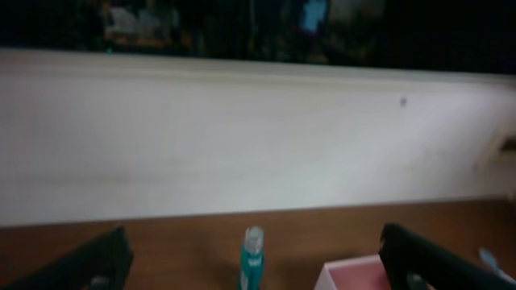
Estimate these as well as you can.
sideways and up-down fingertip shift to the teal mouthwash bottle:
left 0.01 meters / down 0.29 meters
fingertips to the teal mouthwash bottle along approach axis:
0.24 meters
